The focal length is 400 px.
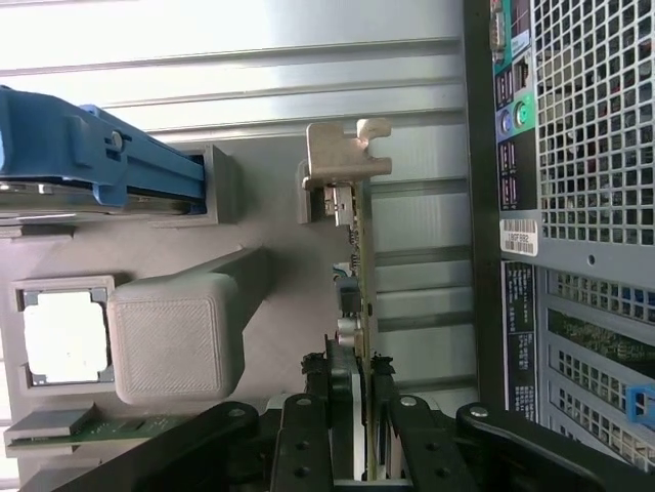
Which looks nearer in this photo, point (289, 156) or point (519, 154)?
point (519, 154)

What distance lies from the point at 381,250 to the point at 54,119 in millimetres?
183

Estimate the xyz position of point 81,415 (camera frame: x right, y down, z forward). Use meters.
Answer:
(-0.137, 0.092, 0.223)

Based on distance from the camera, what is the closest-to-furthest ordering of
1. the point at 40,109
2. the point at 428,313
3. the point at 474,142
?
the point at 40,109
the point at 474,142
the point at 428,313

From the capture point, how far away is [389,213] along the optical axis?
23.7 cm

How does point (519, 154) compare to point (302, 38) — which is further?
point (302, 38)

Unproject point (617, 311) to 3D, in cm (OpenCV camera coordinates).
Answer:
(12.0, 2.5, 16.4)

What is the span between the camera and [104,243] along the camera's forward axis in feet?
0.75

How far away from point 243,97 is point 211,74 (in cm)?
2.2

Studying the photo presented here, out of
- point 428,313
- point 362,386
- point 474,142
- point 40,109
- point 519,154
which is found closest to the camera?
point 40,109

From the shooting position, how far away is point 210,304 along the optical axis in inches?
3.64

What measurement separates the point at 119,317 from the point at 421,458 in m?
0.07

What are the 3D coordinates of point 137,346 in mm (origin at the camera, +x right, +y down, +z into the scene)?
(-44, 22, 93)

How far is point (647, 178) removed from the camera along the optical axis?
0.398ft

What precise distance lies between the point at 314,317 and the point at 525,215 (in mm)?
125

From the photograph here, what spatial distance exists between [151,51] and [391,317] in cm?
20.7

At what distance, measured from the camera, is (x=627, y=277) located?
131 mm

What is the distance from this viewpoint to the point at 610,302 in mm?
168

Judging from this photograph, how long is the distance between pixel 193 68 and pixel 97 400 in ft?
0.66

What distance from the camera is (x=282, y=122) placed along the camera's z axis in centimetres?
23.2

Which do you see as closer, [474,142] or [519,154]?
[519,154]

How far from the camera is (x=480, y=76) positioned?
212 mm

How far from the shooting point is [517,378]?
0.23 m
